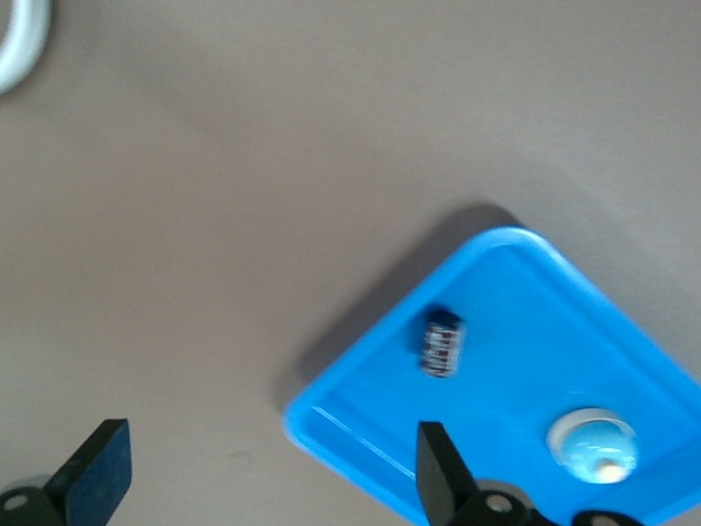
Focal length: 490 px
Please estimate the fingertips' distance from the blue tray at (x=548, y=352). Answer in centimetres.
31.9 centimeters in a straight line.

What is the depth value of the curved white plastic clip? Answer in centimetres.
Maybe 31.6 centimeters.

How far from the camera would you say the electrolytic capacitor is? Answer in centimetres.
The electrolytic capacitor sits about 37.0 centimeters away.

how far left or right do the fingers have to go to be in line with the curved white plastic clip
Answer in centimetres.
Just about 17.6 centimeters to the left.

